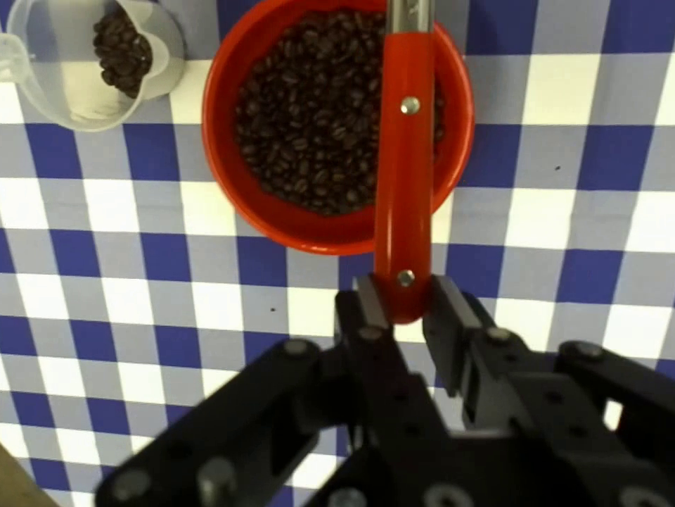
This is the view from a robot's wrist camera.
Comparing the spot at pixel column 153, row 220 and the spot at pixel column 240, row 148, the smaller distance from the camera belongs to the spot at pixel column 240, row 148.
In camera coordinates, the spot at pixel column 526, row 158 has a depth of 356 mm.
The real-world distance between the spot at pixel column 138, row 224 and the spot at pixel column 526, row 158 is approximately 295 mm.
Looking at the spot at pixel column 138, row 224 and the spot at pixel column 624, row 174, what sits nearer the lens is the spot at pixel column 624, row 174.
